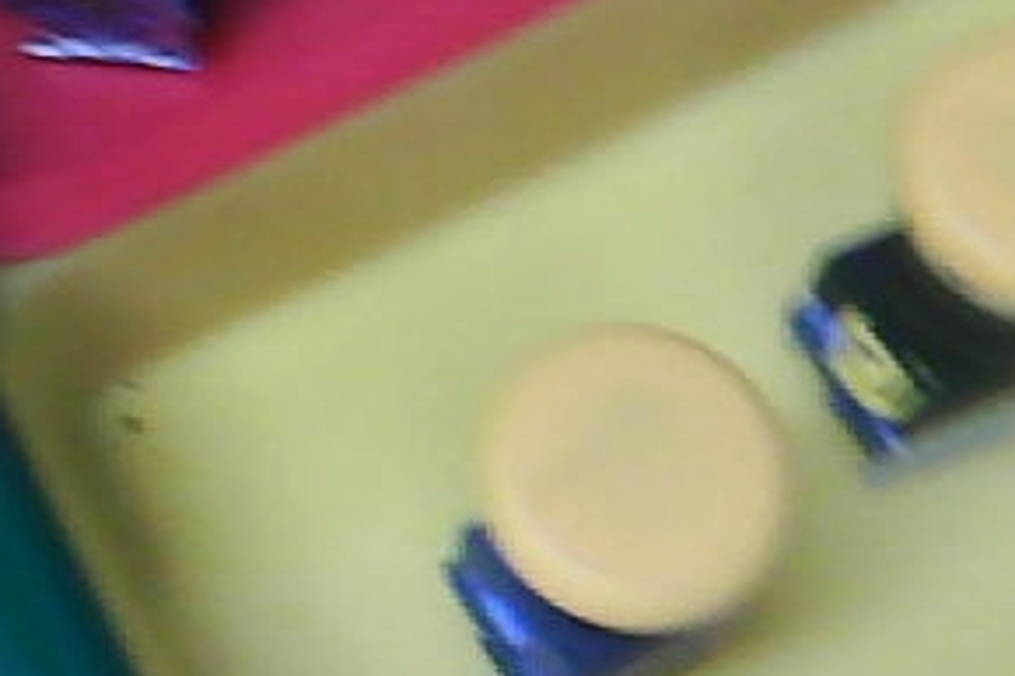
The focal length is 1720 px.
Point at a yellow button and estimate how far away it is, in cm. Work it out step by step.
Pixel: (638, 467)
Opposite edges: (484, 479), (789, 479)
Size in the image = 789 - 484 = 305 px
Physical size ≈ 3.7 cm
Depth = focal length × physical size / size in the image = 1720 × 3.7 / 305 = 20.9 cm
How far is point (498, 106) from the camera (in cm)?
29.3
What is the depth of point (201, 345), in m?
0.304
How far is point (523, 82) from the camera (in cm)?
29.2
